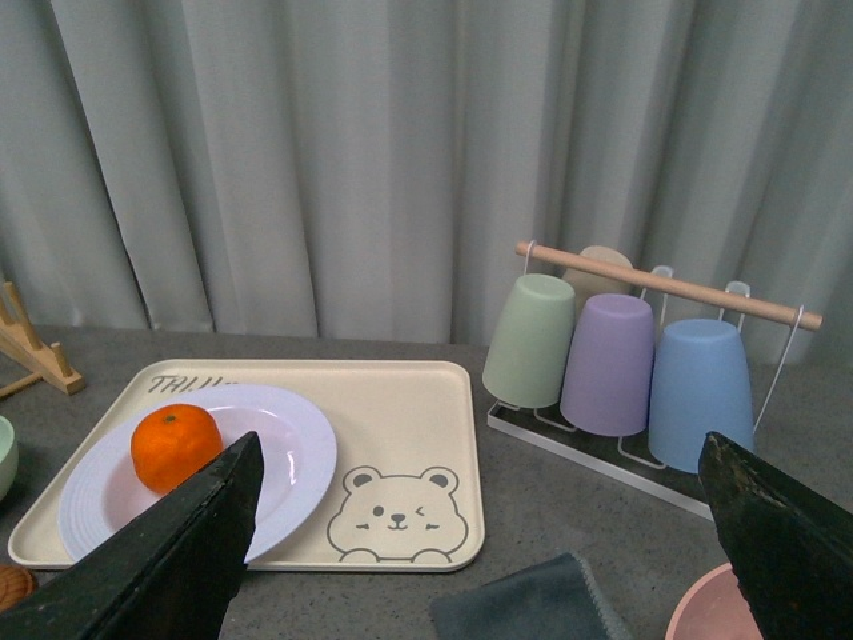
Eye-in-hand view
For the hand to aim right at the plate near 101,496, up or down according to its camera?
Down.
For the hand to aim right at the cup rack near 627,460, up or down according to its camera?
Down.
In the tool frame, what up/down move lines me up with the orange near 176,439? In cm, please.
Down: 22.6 centimeters.
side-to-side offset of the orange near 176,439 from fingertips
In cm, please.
Left: 21.3 centimeters.
